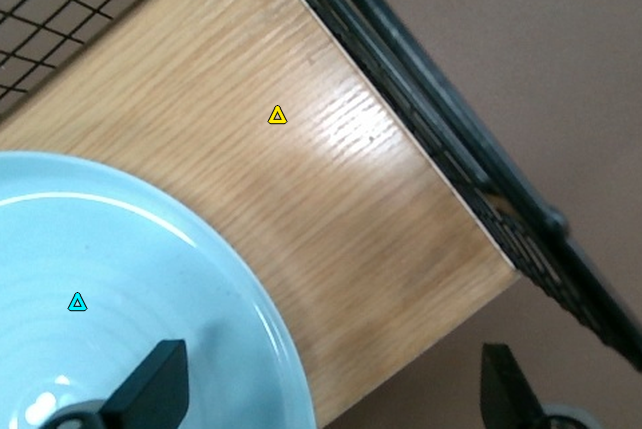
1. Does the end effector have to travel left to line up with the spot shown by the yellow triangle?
Yes
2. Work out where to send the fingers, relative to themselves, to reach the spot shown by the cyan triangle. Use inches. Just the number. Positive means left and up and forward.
3.5, 0.6, 0.4
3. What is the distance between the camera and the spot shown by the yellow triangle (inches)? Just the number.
6.8
